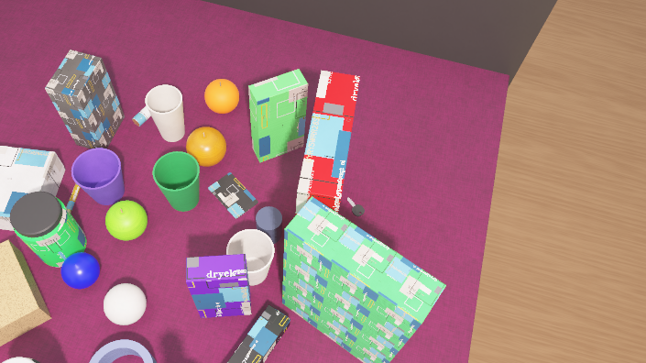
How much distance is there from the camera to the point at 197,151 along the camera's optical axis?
1.017 metres

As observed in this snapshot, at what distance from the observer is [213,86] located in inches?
42.90

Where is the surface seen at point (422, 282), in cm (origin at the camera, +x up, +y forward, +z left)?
(-12.0, 66.7, -11.8)

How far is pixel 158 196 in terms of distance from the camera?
103.1cm

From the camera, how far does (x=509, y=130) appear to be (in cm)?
194.5

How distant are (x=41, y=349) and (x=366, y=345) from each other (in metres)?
0.521

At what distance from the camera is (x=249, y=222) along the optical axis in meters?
1.019

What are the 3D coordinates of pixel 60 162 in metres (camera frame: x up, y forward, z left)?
(0.035, 1.017, 0.485)

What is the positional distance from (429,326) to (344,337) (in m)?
0.164

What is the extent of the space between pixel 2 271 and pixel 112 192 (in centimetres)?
21.4

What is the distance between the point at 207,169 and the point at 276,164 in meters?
0.132

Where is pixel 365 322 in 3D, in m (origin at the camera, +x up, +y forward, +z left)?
(-0.190, 0.758, -0.057)

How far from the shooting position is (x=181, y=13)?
4.146ft

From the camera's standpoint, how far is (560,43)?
216.6cm

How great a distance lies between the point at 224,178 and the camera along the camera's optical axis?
105.9 cm

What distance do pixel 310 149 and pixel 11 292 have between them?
0.535 metres

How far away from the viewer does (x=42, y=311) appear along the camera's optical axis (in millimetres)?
869

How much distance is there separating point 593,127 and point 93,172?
166.7 cm
